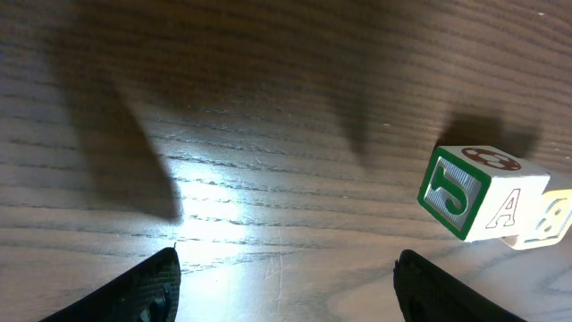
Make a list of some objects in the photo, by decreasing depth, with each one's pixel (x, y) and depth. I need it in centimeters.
- alphabet block: [552, 222]; 11.0 cm
- alphabet block: [476, 192]; 9.3 cm

